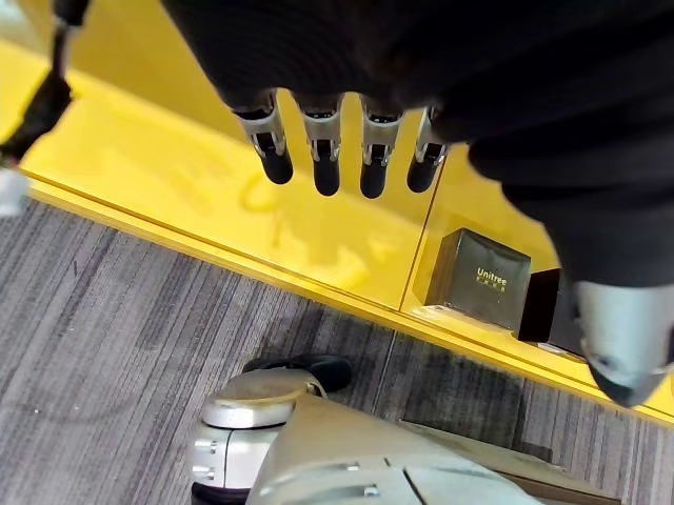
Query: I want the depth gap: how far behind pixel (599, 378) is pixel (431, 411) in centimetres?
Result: 53.3cm.
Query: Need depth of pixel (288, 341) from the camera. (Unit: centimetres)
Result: 57.1cm.
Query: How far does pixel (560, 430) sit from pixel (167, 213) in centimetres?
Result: 81.4cm.
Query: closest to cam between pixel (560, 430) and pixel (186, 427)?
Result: Pixel (186, 427).
